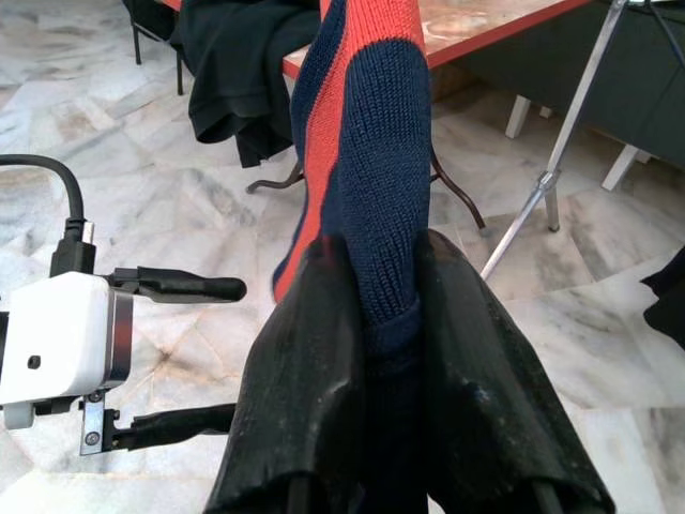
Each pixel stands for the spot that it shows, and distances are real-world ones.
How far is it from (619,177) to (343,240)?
1.560m

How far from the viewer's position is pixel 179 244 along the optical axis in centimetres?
122.9

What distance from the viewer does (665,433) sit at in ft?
2.955

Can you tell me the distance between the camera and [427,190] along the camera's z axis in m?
0.083

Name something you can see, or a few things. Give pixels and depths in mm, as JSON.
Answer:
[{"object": "red-edged collar", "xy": [364, 161], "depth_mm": 82}]

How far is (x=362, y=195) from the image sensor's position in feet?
0.265

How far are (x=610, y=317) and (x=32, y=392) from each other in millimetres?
1216

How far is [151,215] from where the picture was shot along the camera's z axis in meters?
1.305

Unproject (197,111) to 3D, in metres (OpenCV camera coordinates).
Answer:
(-0.207, -0.197, 0.605)

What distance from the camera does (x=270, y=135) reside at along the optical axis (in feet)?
2.016

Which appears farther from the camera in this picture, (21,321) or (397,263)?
(21,321)

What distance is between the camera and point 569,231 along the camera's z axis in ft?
4.200

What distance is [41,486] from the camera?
839 mm

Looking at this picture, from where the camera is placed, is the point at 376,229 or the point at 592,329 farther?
the point at 592,329

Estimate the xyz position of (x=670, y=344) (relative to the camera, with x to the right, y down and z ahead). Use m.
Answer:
(0.779, 0.220, 1.032)

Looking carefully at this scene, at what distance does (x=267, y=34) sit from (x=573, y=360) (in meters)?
0.939

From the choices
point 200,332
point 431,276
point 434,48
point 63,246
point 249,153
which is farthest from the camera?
point 200,332

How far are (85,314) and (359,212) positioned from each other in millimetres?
125
